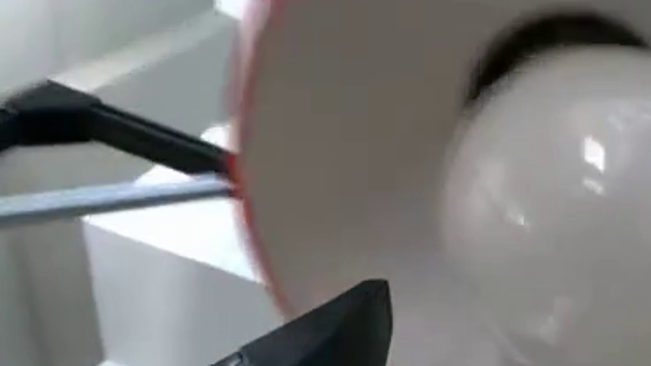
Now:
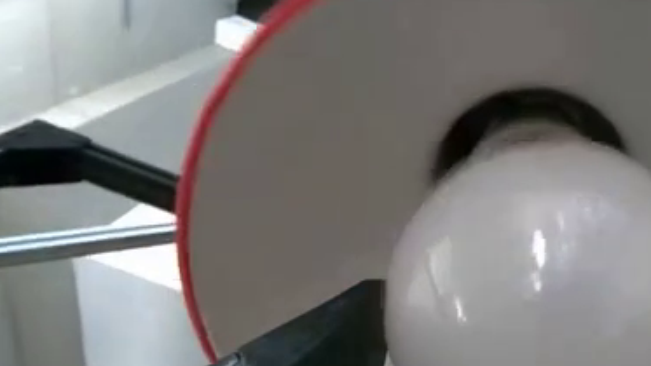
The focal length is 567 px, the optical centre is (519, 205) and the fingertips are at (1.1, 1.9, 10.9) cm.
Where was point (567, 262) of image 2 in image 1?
[626, 164]
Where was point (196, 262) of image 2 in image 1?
[254, 194]
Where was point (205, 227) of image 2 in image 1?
[259, 159]
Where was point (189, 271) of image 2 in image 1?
[248, 202]
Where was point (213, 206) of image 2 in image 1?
[264, 140]
